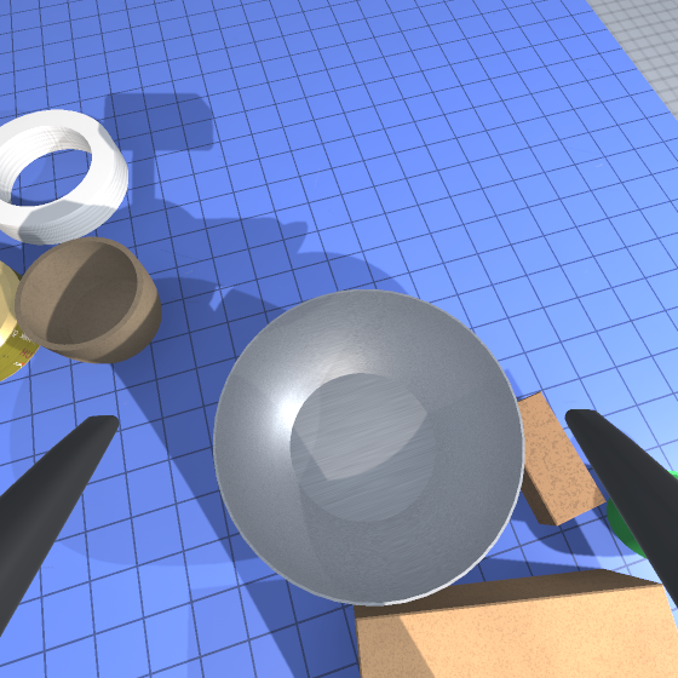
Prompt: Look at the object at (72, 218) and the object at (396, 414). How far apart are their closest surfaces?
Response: About 18.6 centimeters.

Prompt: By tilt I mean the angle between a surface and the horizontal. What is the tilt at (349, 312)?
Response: About 73 degrees.

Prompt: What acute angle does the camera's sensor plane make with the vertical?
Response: About 69 degrees.

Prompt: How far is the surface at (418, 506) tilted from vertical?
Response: About 46 degrees.

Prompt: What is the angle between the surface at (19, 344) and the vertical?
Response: About 0 degrees.

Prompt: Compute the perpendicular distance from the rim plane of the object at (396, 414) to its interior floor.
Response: About 6.0 centimeters.

